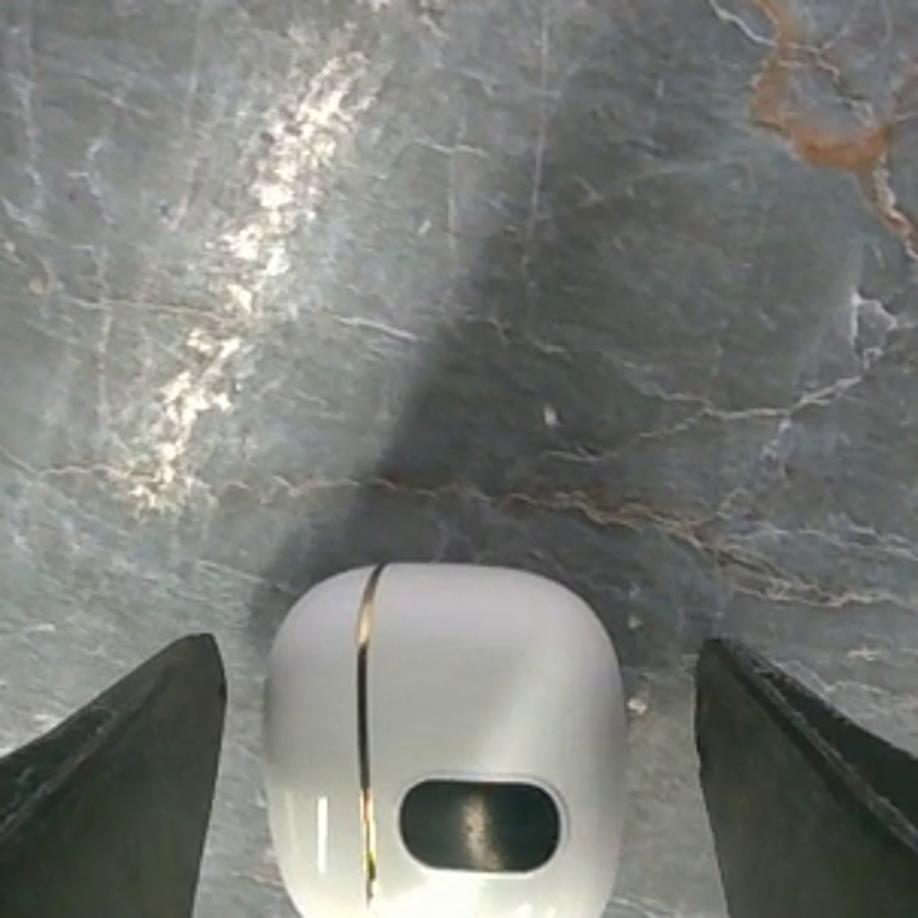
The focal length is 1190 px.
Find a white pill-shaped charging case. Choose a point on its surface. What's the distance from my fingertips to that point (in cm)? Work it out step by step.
Where the fingertips would meet: at (457, 664), depth ~ 14.9 cm
White pill-shaped charging case: at (440, 701), depth ~ 13.6 cm
Ahead = object depth - fingertip depth = 13.6 - 14.9 = -1.3 cm
Right of the fingertips ~ -0.2 cm
Down from the fingertips ~ 0.2 cm
Straight-line distance = sqrt(ahead**2 + right**2 + down**2) = sqrt((-1.3)**2 + (-0.2)**2 + 0.2**2) = 1.3 cm
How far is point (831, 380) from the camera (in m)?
0.140
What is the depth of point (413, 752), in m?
0.137
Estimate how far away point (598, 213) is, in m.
0.138
